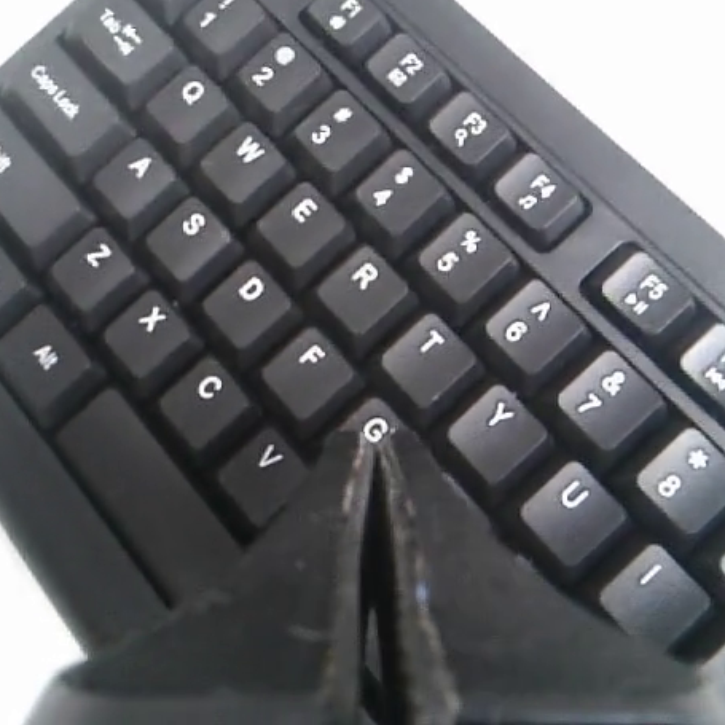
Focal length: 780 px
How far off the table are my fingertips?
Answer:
4.7cm
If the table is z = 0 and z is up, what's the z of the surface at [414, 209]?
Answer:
2.3cm
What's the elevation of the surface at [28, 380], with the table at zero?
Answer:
1.6cm
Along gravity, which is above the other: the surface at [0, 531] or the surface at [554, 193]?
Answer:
The surface at [554, 193]
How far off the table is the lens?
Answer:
17.1cm
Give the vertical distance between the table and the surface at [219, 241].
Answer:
2.1cm
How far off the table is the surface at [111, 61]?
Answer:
2.0cm
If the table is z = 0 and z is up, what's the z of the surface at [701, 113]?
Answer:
0.0cm
